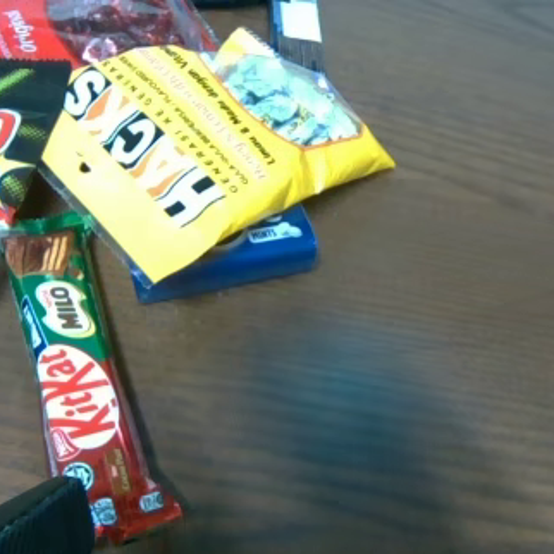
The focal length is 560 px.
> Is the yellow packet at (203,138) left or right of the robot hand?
left
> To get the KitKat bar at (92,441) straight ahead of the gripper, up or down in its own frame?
down
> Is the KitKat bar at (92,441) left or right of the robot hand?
left
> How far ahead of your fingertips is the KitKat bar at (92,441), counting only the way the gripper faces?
7.1 centimeters
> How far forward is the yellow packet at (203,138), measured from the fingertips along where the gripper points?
15.4 centimeters
